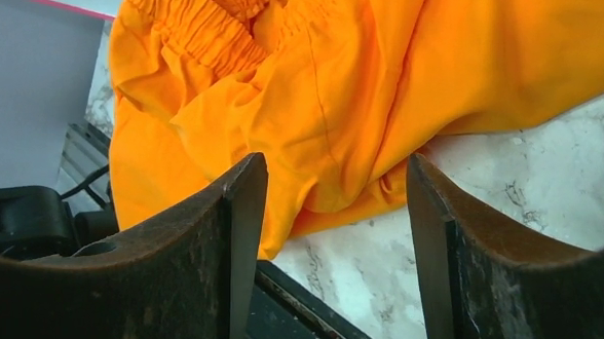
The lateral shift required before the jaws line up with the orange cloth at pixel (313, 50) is 1.7cm to the left.
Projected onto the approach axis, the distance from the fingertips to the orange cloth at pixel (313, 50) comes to 10.8cm.
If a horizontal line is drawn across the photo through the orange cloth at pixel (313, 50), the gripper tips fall below it.
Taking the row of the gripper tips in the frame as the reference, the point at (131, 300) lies below it.
